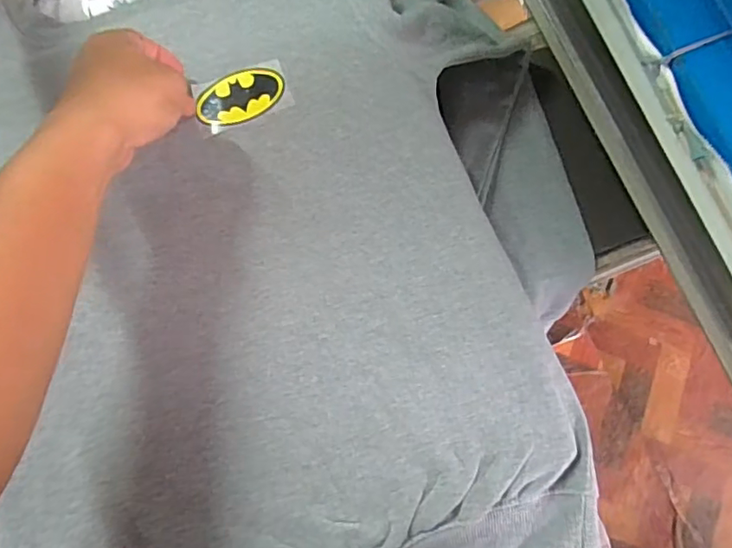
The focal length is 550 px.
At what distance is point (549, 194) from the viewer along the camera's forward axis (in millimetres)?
517

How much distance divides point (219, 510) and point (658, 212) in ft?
1.345

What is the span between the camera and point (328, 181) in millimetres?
433

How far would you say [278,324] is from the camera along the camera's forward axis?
411 mm

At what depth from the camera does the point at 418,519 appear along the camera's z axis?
1.257ft

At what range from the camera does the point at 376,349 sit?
408mm

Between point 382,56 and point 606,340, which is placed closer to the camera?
point 382,56

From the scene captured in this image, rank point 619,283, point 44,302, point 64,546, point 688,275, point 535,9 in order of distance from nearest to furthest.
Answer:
point 44,302 < point 64,546 < point 688,275 < point 535,9 < point 619,283

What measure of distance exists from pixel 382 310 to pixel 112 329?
20.4 centimetres

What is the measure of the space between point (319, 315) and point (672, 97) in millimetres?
273

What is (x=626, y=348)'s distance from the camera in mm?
1245

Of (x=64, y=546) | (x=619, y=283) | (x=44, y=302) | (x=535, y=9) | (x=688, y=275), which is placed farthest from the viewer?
(x=619, y=283)

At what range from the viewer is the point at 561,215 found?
0.513 m

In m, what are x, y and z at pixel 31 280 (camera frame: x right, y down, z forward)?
(-0.161, 0.003, 0.264)

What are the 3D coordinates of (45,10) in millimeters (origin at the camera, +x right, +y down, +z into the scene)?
(-279, -229, 477)

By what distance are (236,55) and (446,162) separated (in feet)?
0.644

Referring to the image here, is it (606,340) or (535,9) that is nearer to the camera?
(535,9)

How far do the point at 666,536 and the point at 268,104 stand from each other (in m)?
1.238

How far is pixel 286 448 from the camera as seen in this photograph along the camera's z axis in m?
0.393

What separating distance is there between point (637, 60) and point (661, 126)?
45 millimetres

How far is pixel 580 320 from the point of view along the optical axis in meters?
1.241

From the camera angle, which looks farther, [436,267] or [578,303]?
[578,303]

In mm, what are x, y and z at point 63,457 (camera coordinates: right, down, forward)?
(-217, 132, 394)
